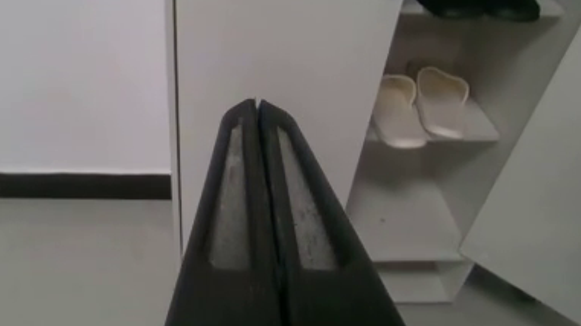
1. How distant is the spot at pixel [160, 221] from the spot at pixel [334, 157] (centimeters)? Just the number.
48.2
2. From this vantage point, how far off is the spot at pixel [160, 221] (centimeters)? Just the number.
99.5
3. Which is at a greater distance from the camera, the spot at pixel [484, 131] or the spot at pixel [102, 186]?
spot at pixel [102, 186]
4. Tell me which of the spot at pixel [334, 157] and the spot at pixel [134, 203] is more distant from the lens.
spot at pixel [134, 203]
